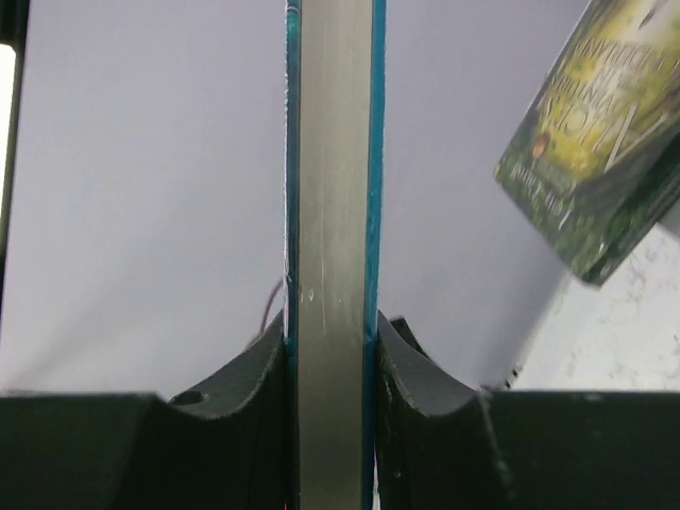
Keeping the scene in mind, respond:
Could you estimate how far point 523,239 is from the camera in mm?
766

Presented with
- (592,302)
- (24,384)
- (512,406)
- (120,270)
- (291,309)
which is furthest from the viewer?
(24,384)

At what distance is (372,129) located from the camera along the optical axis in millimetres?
99

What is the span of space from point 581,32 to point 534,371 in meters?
0.614

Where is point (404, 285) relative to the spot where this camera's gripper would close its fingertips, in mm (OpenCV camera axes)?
(126, 34, 632)

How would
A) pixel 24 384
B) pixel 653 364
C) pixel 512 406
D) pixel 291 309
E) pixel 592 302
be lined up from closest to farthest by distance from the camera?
pixel 512 406 < pixel 291 309 < pixel 653 364 < pixel 592 302 < pixel 24 384

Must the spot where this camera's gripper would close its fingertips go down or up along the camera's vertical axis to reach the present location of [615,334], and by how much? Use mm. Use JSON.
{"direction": "down", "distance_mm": 94}

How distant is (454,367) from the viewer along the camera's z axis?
863mm

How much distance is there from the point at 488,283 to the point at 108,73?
28.75 inches

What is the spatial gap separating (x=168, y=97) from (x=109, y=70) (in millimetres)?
88

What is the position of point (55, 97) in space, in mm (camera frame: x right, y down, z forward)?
(-423, -238, 617)

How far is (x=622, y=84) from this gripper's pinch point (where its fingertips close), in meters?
0.212

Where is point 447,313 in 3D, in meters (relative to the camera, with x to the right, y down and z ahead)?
(0.215, 0.114, 0.813)

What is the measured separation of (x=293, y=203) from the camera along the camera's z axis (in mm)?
98

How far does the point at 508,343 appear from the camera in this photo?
843 millimetres

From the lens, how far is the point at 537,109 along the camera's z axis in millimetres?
300

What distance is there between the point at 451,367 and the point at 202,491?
2.869 ft

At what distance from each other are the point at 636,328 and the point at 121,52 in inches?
32.93

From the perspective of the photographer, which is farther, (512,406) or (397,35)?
(397,35)

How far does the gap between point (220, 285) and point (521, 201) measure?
58.8 centimetres

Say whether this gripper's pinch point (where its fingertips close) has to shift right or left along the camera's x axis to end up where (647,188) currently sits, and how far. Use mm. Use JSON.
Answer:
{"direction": "right", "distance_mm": 150}

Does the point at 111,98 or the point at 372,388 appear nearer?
the point at 372,388

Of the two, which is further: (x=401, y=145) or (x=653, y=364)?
(x=401, y=145)

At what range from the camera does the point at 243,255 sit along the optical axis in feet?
2.413

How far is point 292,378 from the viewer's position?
104mm

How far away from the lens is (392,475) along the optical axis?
0.073 m

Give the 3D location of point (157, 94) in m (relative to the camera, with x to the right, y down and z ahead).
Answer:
(-0.275, -0.247, 0.628)
